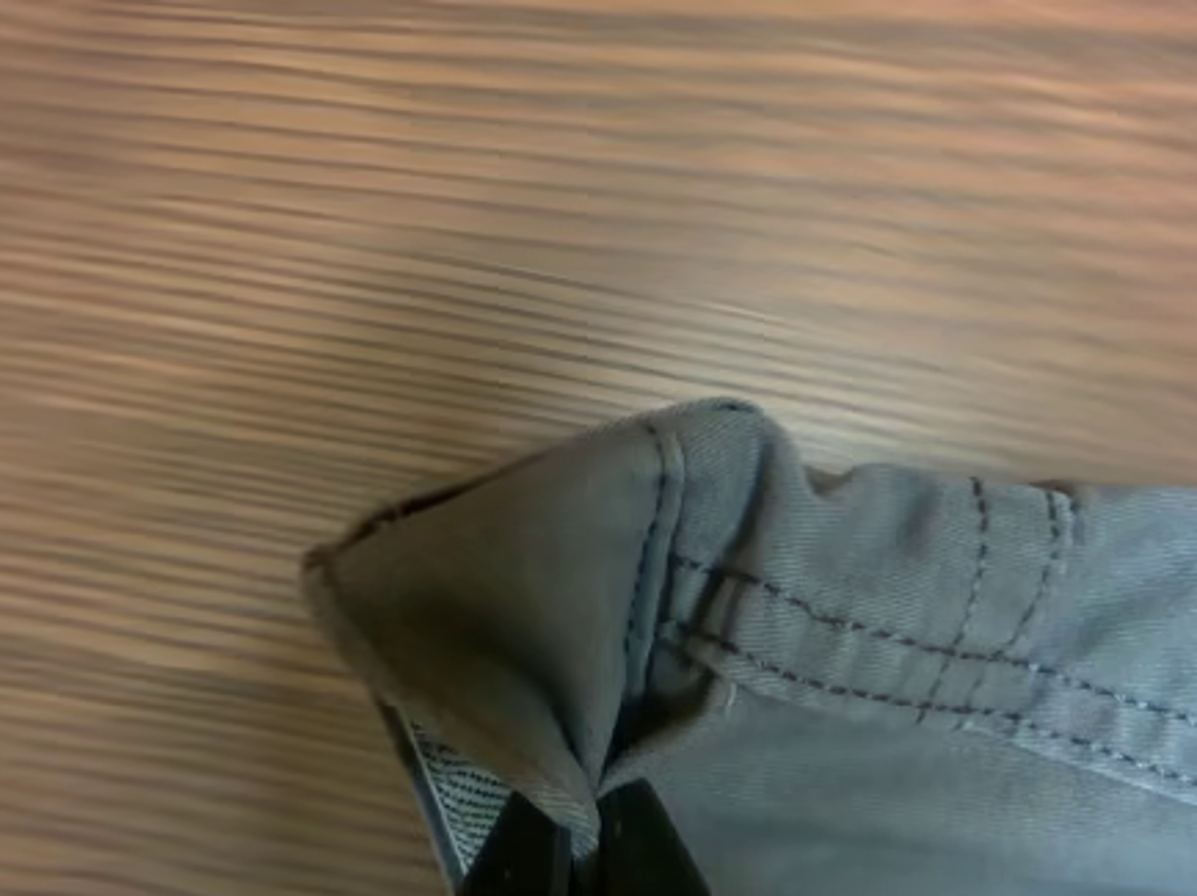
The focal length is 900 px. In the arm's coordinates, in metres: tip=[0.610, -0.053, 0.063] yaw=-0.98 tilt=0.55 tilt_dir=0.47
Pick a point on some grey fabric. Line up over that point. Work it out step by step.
Grey fabric: at (1043, 729)
Spot straight below the gripper: (557, 719)
Offset right in the image ≈ 0.085 m
Offset up in the image ≈ -0.001 m
Image right, in the arm's axes = (cos(yaw), sin(yaw)) = (cos(-0.98), sin(-0.98)) = (0.557, -0.830)
Image up, in the arm's axes = (-sin(yaw), cos(yaw)) = (0.830, 0.557)
Move = offset right × image right + offset up × image up = 0.085 × (0.557, -0.830) + (-0.001) × (0.830, 0.557) = (0.047, -0.071) m
New position = tip + move = (0.610, -0.053) + (0.047, -0.071) = (0.657, -0.124) m
Distance to move = √(0.047² + (-0.071)²) = 0.085 m
Lined up already (within 0.02 m)? 0.085 ≥ 0.02, so no
